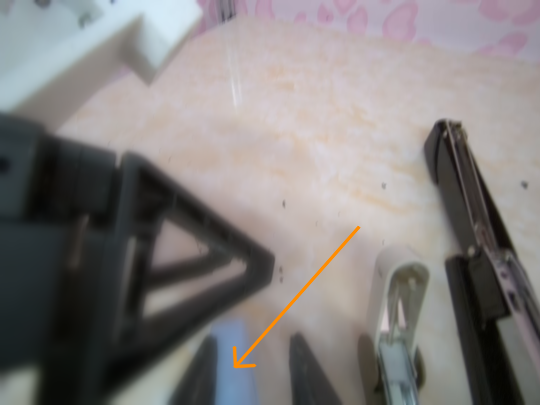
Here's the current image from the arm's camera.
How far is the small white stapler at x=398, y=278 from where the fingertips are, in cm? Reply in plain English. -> The small white stapler at x=398, y=278 is located 8.5cm from the end effector's fingertips.
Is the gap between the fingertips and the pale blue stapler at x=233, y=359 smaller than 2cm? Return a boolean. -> false
